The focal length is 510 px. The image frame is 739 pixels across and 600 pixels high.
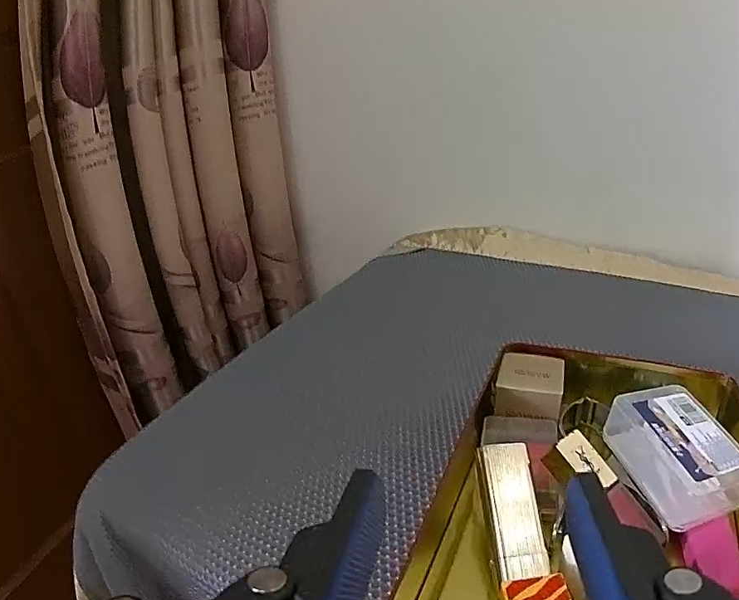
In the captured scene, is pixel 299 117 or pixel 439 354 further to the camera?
pixel 299 117

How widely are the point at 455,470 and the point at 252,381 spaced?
0.26 m

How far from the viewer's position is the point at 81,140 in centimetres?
59.5

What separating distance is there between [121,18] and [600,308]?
76.2 cm

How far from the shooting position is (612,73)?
0.56 metres

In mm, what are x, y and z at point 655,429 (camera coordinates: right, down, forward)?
(166, 76, 258)

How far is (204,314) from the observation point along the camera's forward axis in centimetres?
82.9

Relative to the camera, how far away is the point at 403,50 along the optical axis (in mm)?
705

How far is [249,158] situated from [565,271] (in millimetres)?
552

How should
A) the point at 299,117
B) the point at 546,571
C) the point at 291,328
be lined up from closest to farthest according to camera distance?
the point at 546,571
the point at 291,328
the point at 299,117

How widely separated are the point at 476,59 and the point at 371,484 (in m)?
0.68

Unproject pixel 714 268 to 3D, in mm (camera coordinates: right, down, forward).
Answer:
(466, -53, 581)

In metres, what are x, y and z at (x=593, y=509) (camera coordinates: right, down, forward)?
(0.044, 0.042, 0.088)

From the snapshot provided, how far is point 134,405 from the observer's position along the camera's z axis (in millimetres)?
745

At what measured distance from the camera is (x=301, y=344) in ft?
1.73

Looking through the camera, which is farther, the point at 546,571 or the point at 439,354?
the point at 439,354

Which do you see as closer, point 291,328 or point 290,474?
point 290,474

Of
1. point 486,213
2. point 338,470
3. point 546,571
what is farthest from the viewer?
point 486,213

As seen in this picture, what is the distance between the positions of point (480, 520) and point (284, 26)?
2.705ft

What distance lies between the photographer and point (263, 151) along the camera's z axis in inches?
33.17

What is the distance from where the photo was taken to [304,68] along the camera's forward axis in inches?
31.79

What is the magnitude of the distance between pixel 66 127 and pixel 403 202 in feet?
1.77

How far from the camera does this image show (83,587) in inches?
16.17
